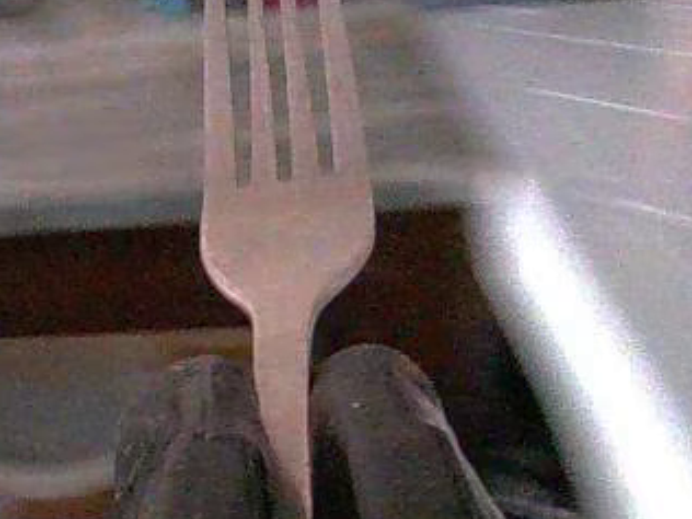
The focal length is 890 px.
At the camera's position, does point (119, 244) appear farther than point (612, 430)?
Yes

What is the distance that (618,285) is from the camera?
1.002 feet

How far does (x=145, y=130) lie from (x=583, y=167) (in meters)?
0.223

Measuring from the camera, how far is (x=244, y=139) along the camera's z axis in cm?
12.1

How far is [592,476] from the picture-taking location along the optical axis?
228 millimetres

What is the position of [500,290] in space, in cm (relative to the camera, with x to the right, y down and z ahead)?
(5.6, 1.2, 34.0)

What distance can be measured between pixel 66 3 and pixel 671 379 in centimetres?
71.5

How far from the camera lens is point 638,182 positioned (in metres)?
0.387

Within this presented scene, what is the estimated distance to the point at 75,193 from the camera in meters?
0.399

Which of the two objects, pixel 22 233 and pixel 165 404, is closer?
pixel 165 404

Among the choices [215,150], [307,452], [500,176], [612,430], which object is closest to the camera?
[307,452]

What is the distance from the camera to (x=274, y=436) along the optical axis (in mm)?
85

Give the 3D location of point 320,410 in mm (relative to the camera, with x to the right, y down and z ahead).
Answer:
(-2, 15, 86)

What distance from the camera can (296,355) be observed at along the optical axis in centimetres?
9.4

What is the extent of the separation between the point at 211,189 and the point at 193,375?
1.33 inches

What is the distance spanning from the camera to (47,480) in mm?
844

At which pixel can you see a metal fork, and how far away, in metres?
[281, 191], 0.114 metres
